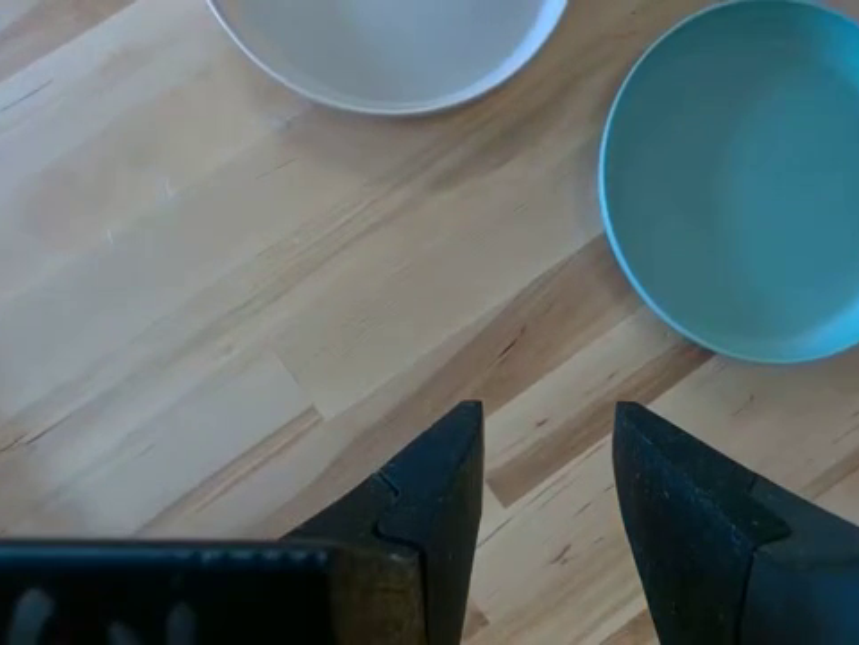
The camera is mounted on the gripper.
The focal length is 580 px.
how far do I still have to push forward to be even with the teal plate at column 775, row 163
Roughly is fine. 0.23 m
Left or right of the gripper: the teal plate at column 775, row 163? Right
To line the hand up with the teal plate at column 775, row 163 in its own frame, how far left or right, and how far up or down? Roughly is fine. Right by 0.14 m / up by 0.03 m
